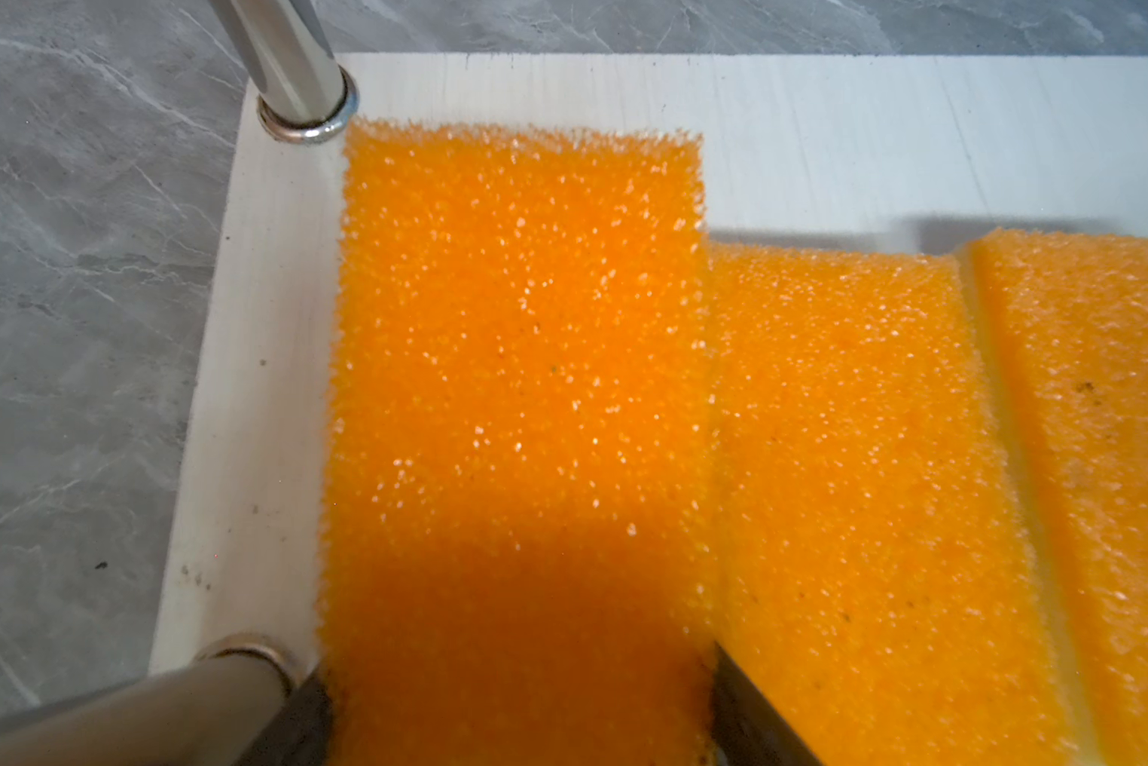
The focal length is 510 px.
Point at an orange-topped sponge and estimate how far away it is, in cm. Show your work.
Pixel: (517, 596)
Endpoints: (327, 480), (708, 485)
Size in the image = √((708 − 327)² + (485 − 480)²) = 381 px
Real size ≈ 6.6 cm
Depth = focal length × real size / size in the image = 510 × 6.6 / 381 = 8.8 cm
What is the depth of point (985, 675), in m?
0.101
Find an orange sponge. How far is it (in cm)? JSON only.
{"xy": [883, 627], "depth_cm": 10.2}
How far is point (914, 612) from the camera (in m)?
0.103
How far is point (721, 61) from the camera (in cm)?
17.2
